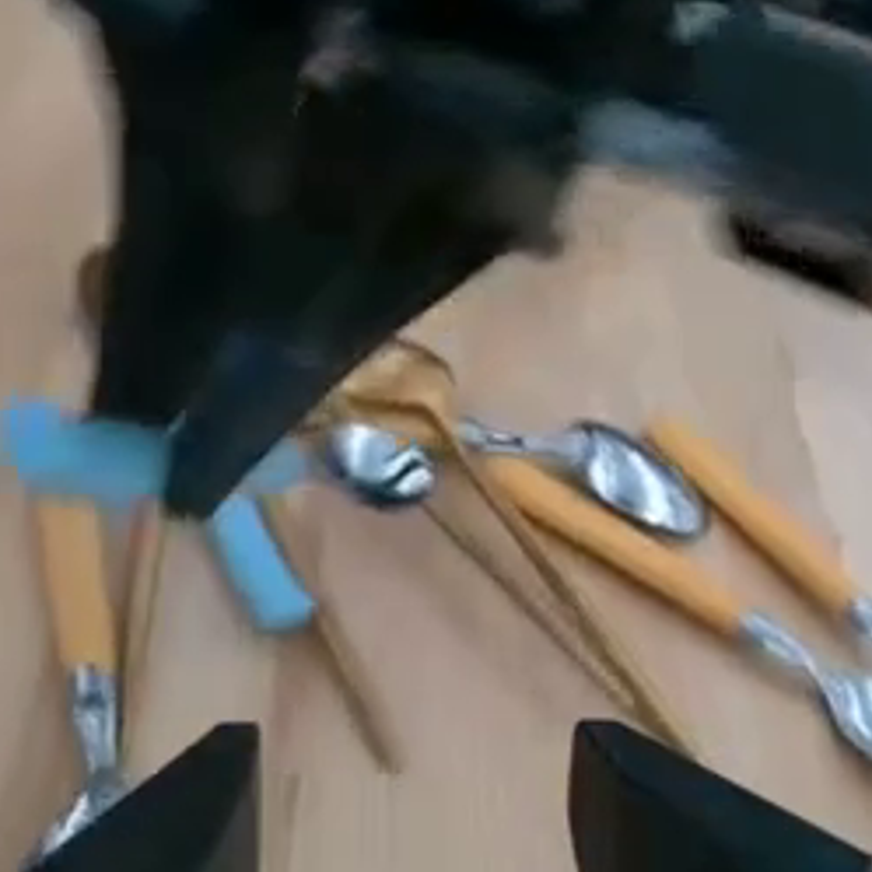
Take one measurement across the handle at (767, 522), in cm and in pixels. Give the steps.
Real span ≈ 8.9 cm
Opposite edges: (667, 422), (850, 605)
Span in the image = √((850 − 667)² + (605 − 422)²) = 259 px
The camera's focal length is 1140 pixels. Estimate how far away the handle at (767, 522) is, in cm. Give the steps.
Depth = focal length × real span / span in the image = 1140 × 8.9 / 259 = 39.2 cm
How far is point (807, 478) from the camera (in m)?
0.423
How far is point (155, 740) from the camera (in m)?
0.285
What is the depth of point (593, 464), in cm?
38.0
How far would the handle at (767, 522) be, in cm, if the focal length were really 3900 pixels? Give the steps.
Depth = focal length × real span / span in the image = 3900 × 8.9 / 259 = 134.0 cm
